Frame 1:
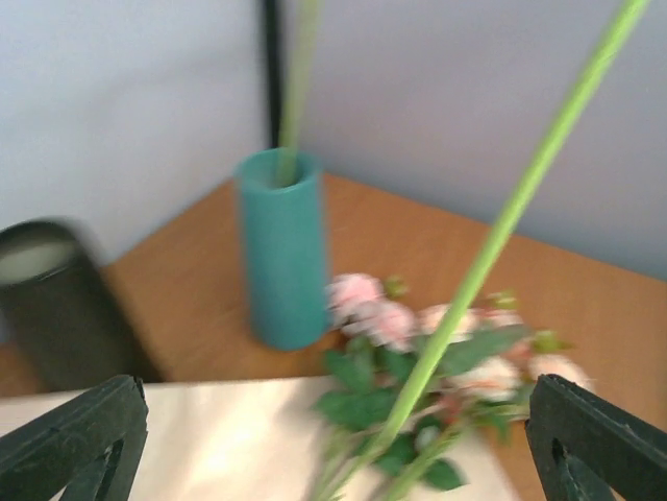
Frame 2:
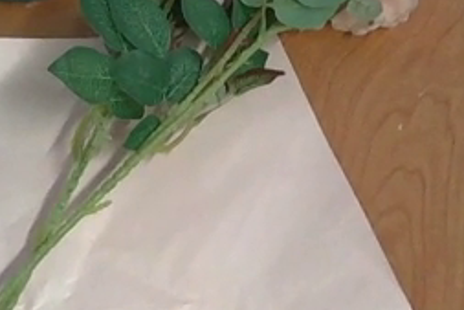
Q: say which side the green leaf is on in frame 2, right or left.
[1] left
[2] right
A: [1] left
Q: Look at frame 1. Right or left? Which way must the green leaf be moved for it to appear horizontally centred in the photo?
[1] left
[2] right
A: [1] left
